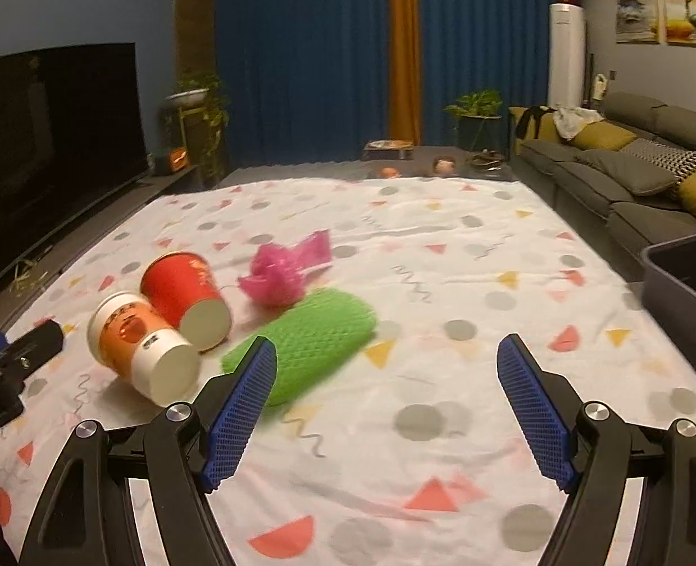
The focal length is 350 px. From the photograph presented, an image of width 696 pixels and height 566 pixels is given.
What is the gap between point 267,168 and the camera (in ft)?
10.578

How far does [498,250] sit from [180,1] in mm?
3130

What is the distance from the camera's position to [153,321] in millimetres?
229

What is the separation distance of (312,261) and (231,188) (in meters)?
0.397

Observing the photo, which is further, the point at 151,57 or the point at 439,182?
the point at 151,57

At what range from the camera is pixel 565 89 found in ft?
7.626

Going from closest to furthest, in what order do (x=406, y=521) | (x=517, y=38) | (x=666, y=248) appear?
(x=406, y=521)
(x=666, y=248)
(x=517, y=38)

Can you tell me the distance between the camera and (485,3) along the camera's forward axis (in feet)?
7.348

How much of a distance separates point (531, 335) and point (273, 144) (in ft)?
10.978

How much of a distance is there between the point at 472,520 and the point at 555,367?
0.141 meters

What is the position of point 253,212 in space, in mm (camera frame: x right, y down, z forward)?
(-156, -112, 543)

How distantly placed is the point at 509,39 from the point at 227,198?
325.1 cm

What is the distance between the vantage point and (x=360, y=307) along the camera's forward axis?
0.284m

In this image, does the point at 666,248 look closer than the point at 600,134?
Yes

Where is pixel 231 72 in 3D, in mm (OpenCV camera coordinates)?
(-1185, -1991, 2788)

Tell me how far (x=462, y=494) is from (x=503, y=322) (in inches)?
6.51

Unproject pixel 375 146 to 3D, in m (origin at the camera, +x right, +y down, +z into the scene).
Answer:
(0.138, -0.719, 1.745)

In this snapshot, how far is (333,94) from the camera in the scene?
9.426 ft

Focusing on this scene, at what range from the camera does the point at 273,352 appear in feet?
0.393

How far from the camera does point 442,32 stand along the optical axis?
8.111ft

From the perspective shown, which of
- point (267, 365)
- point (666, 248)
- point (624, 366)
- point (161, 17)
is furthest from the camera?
point (161, 17)

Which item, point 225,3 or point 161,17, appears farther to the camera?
point 225,3

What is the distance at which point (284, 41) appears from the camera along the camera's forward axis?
8.586ft
